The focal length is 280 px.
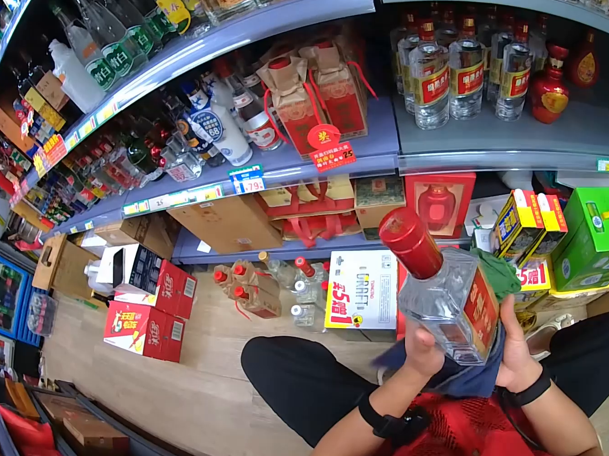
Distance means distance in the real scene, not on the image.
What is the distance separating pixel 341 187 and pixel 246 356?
48.7cm

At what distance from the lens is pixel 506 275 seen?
0.52 meters

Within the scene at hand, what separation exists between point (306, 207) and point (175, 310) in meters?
0.73

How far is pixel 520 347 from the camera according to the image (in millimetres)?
241

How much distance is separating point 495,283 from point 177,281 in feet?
3.71

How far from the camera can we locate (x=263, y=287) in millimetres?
946

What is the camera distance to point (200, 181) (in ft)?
2.39

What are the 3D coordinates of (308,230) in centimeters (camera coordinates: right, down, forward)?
(1.2, 0.6, 87.6)

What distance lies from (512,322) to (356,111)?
471 mm

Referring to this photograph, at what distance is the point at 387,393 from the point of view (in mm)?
297

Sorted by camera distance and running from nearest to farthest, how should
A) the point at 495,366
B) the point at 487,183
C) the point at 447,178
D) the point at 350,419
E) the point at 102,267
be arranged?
the point at 495,366 < the point at 350,419 < the point at 447,178 < the point at 487,183 < the point at 102,267

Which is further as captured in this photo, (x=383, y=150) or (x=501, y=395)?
(x=383, y=150)

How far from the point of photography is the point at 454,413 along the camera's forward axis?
300mm

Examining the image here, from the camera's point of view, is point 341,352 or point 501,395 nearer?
point 501,395

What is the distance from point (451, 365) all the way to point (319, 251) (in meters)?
0.59

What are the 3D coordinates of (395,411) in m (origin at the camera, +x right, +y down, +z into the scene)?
(0.114, 0.233, 0.288)

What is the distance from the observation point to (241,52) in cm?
53.8

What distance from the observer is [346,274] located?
0.70 m

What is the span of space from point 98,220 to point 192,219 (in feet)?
1.70

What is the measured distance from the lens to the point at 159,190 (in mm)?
775

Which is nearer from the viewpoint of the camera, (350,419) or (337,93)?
(350,419)

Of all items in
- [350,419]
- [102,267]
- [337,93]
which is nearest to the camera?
[350,419]

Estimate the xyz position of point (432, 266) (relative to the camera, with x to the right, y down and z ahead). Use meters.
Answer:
(0.094, 0.028, 0.190)
